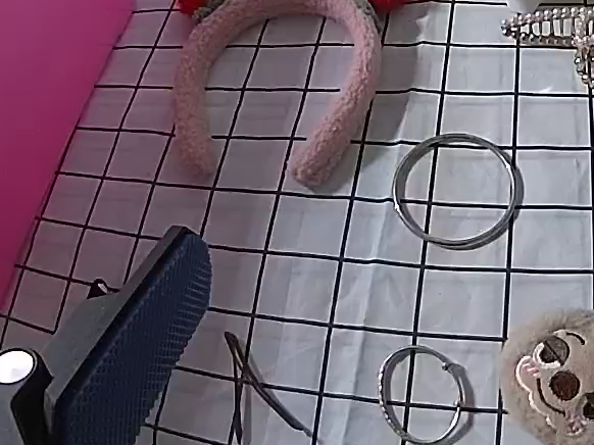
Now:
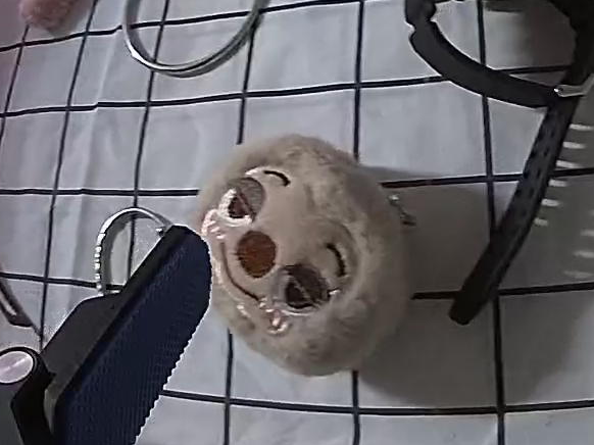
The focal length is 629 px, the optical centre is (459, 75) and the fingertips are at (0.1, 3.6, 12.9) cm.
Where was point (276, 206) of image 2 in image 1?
[578, 356]
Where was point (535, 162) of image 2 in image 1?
out of view
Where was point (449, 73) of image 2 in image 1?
out of view
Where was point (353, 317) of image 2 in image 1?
out of view
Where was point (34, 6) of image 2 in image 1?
[305, 166]
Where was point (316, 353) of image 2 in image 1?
out of view
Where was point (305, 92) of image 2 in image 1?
[557, 273]
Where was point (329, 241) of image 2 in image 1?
out of view
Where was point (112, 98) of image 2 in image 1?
[388, 257]
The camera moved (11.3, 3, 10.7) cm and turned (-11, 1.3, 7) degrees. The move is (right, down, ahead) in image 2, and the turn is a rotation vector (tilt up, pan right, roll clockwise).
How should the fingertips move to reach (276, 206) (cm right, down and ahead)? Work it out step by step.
Same point in image 1: (578, 356)
Lens distortion: too large to triangulate
Estimated depth: about 17.4 cm
Right of the camera: about -5.3 cm
Down from the camera: about 3.8 cm
From the fingertips = (right, down, depth) - fingertips = (-5.3, 3.8, 17.4) - (0.1, 3.6, 12.9) = (-5.4, 0.2, 4.5) cm
Between the fingers? no
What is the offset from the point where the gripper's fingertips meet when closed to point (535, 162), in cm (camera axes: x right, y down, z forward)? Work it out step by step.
Same point in image 1: out of view, so can't triangulate
Estimated depth: about 20.4 cm
Right of the camera = (x - centre x) * depth / focal length = (535 - 459) * 20.4 / 629 = 2.5 cm
Down from the camera = (y - centre y) * depth / focal length = (162 - 75) * 20.4 / 629 = 2.8 cm
From the fingertips = (right, down, depth) - fingertips = (2.5, 2.8, 20.4) - (0.1, 3.6, 12.9) = (2.4, -0.8, 7.5) cm
Between the fingers? no
